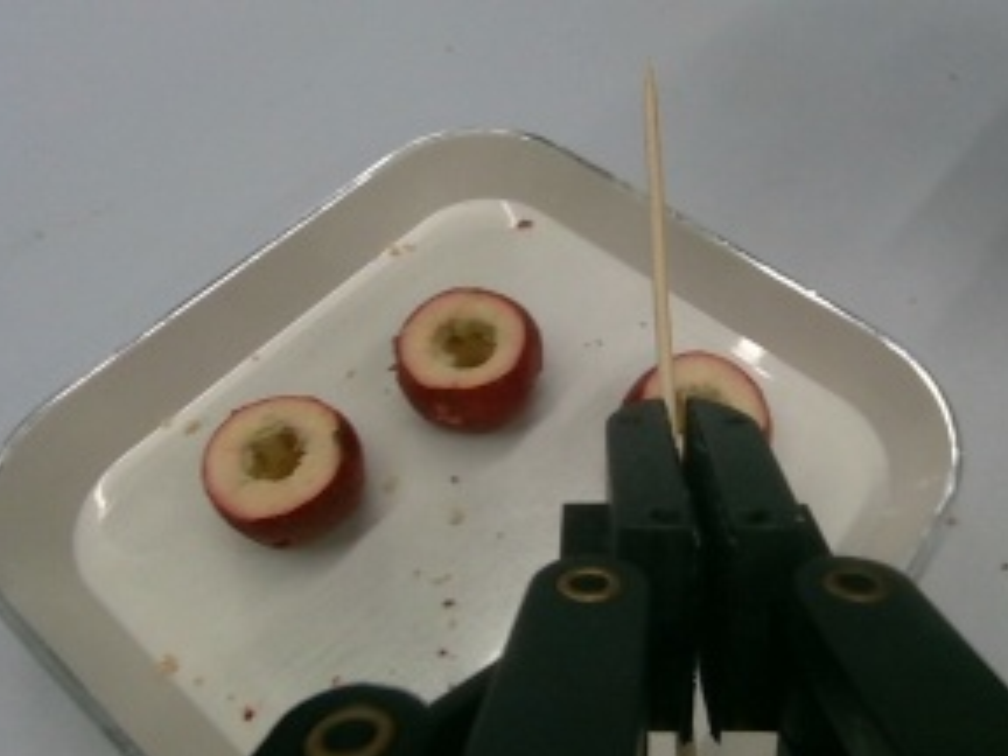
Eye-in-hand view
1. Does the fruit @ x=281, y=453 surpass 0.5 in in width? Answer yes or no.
yes
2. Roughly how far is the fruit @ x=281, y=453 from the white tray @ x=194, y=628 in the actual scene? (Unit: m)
0.037
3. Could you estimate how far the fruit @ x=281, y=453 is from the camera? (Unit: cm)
15.0
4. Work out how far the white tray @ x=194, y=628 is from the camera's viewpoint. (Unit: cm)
14.4
